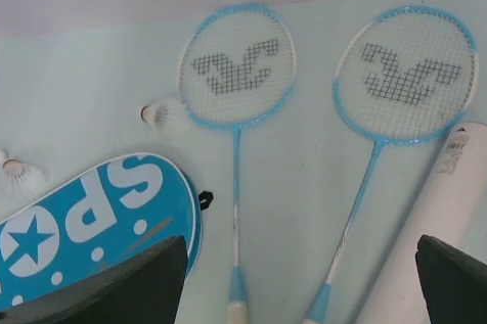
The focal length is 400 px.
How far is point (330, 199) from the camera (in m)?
0.532
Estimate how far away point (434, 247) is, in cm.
13.2
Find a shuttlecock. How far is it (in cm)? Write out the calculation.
Location: (166, 114)
Edges: (150, 125), (186, 112)
Size in pixels = sqrt((186 - 150)**2 + (125 - 112)**2) = 38 px
True size ~ 5.8 cm
Distance = focal length * true size / size in pixels = 400 * 5.8 / 38 = 61.1 cm
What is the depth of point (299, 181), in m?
0.548
